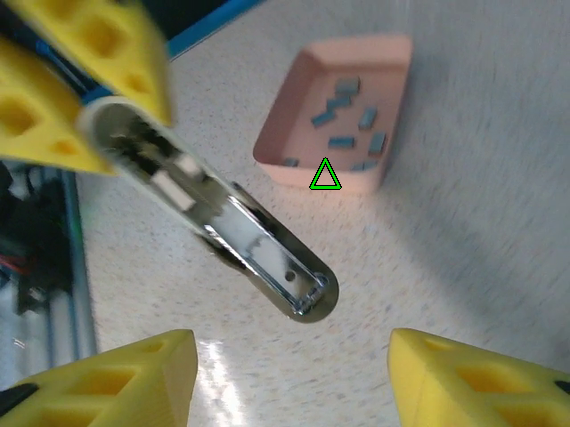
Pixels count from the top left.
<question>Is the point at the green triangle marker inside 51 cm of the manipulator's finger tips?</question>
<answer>yep</answer>
